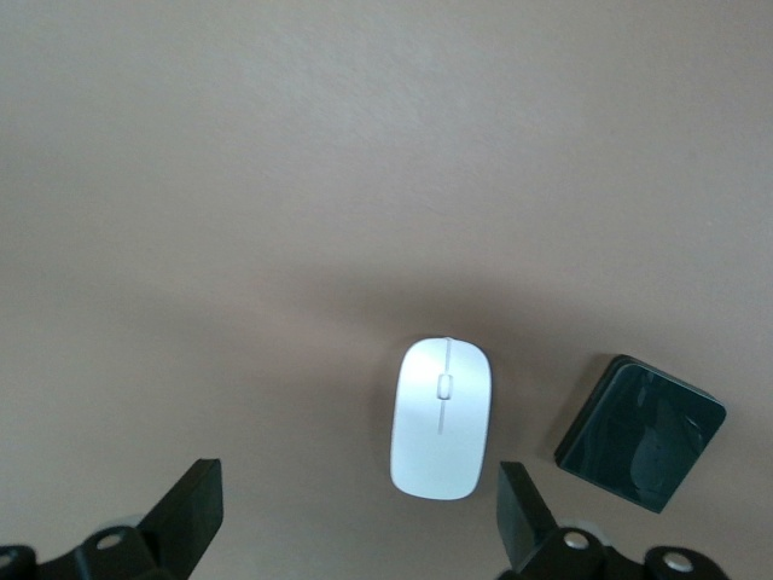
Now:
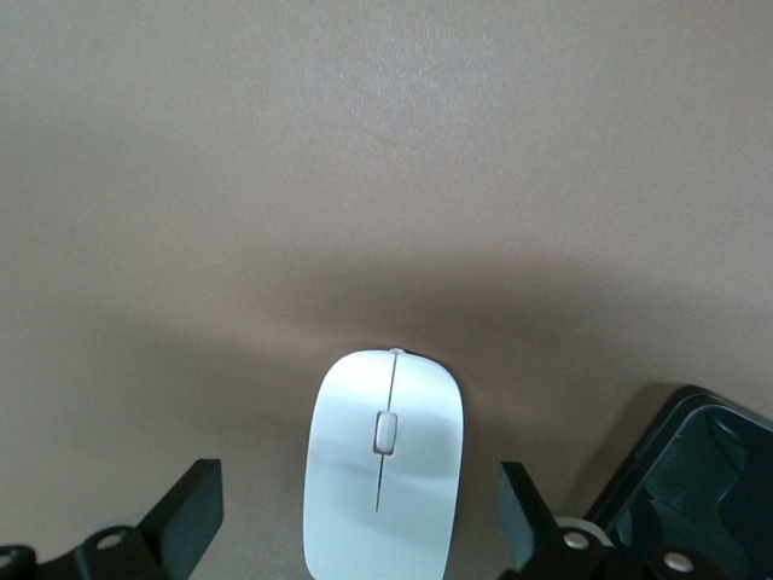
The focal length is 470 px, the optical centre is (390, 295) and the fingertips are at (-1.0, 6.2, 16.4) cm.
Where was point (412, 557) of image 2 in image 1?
[460, 461]
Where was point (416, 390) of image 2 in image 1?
[462, 361]
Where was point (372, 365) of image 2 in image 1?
[434, 347]
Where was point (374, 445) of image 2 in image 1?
[438, 394]
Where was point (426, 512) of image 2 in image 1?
[470, 432]
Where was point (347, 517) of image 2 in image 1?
[420, 439]
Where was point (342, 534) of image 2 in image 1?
[417, 451]
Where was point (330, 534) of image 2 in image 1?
[409, 452]
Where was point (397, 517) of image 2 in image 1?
[452, 436]
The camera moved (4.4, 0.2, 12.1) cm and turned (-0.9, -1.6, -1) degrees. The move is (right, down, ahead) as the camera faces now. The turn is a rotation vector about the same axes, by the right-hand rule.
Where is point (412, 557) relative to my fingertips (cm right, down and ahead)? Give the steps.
Same point in image 1: (460, 461)
Lens distortion: small
Without the rotation = (460, 461) rotated by (0.9, 1.6, 1) degrees = (470, 455)
Disparity in y = 455 - 557 = -102 px
Pixels from centre = 455 - 295 = 160 px
Depth = (focal length * move down - pixels from centre * move ahead) / disparity = (470 * 0.2 - 160 * 12.1) / (-102) = (94 - 1936) / (-102) = -1842 / (-102) = 18.1 cm
Right of the camera = (x - centre x) * depth / focal length = (412 - 390) * 18.1 / 470 = 0.8 cm
Down from the camera = (y - centre y) * depth / focal length = (557 - 295) * 18.1 / 470 = 10.1 cm
Offset = (right, down, depth) - fingertips = (0.8, 10.1, 18.1) - (-1.0, 6.2, 16.4) = (1.8, 3.9, 1.7) cm
Between the fingers? no
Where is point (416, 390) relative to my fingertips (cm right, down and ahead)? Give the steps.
Same point in image 1: (462, 361)
Lens distortion: small
Without the rotation = (462, 361) rotated by (0.9, 1.6, 1) degrees = (474, 355)
Disparity in x = 474 - 416 = 58 px
Pixels from centre = 474 - 390 = 84 px
Depth = (focal length * move right - pixels from centre * move ahead) / disparity = (470 * 4.4 - 84 * 12.1) / 58 = (2068 - 1016.4) / 58 = 1051.6 / 58 = 18.1 cm
Right of the camera = (x - centre x) * depth / focal length = (416 - 390) * 18.1 / 470 = 1.0 cm
Down from the camera = (y - centre y) * depth / focal length = (390 - 295) * 18.1 / 470 = 3.7 cm
Offset = (right, down, depth) - fingertips = (1.0, 3.7, 18.1) - (-1.0, 6.2, 16.4) = (2.0, -2.5, 1.7) cm
Between the fingers? no
